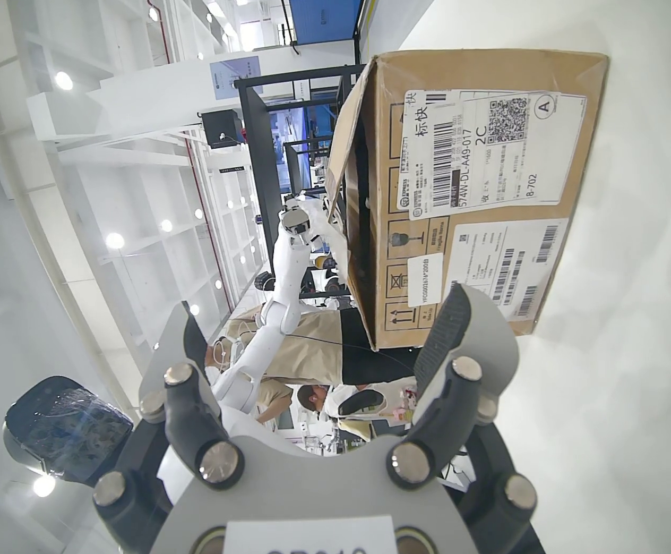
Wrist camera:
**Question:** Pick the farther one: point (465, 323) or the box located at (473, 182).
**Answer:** The box located at (473, 182)

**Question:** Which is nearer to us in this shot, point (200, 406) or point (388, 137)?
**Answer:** Point (200, 406)

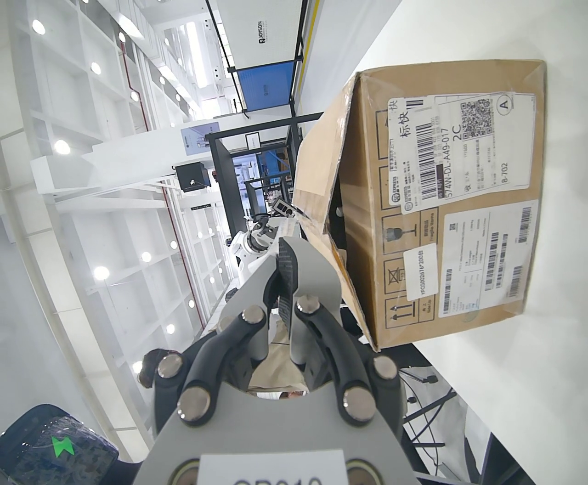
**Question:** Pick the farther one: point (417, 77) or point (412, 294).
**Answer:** Point (412, 294)

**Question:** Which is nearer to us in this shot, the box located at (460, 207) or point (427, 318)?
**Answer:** The box located at (460, 207)

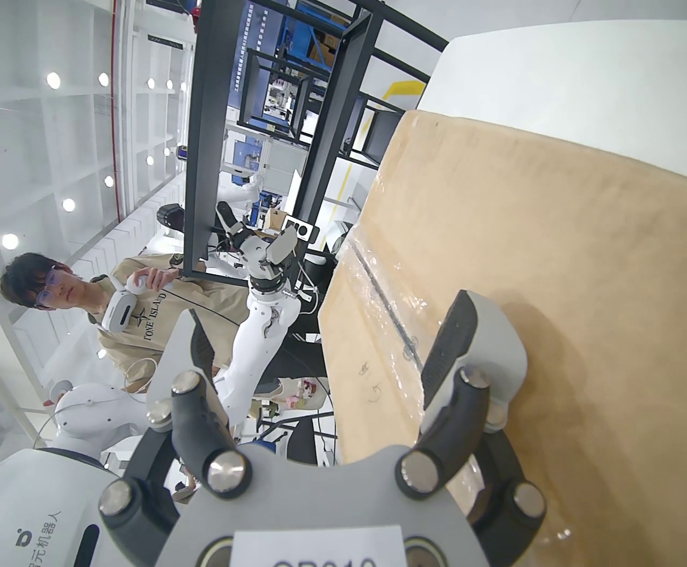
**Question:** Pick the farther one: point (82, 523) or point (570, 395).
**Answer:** Point (82, 523)

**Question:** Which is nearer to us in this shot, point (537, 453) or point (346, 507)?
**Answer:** Point (346, 507)

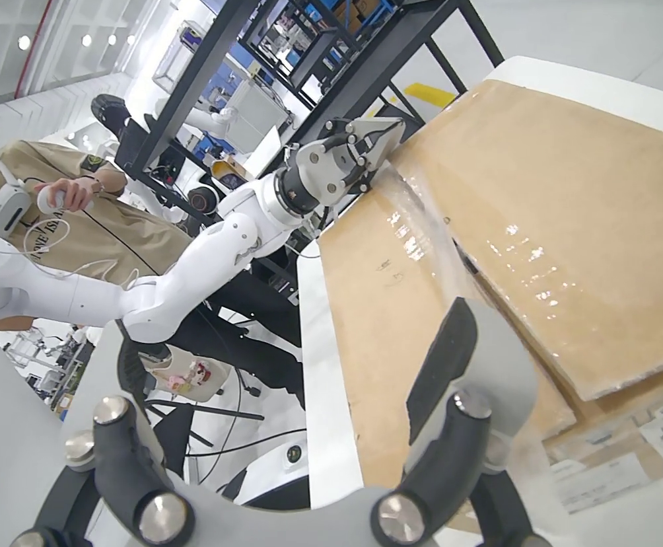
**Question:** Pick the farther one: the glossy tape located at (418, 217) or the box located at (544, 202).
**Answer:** The glossy tape

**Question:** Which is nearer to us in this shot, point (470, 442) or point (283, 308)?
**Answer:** Point (470, 442)

